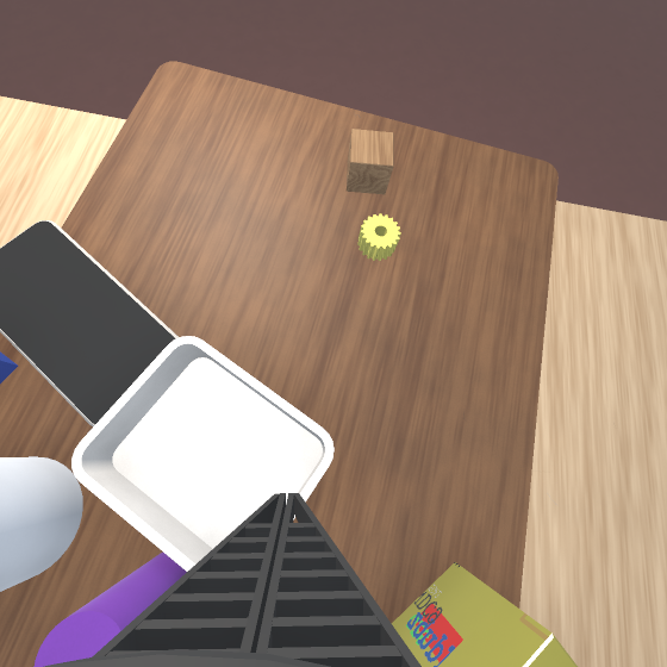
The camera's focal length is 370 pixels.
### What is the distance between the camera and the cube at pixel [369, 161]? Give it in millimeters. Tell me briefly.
The z-distance from the camera to the cube at pixel [369, 161] is 276 millimeters.

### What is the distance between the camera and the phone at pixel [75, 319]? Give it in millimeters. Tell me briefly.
The z-distance from the camera to the phone at pixel [75, 319] is 248 millimeters.

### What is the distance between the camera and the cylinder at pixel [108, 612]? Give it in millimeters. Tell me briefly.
The z-distance from the camera to the cylinder at pixel [108, 612] is 134 millimeters.

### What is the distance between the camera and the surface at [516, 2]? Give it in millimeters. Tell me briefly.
The z-distance from the camera to the surface at [516, 2] is 1833 millimeters.

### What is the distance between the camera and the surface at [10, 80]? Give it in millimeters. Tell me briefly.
The z-distance from the camera to the surface at [10, 80] is 1464 millimeters.

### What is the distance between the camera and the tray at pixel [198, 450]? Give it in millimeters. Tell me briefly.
The z-distance from the camera to the tray at pixel [198, 450] is 232 millimeters.

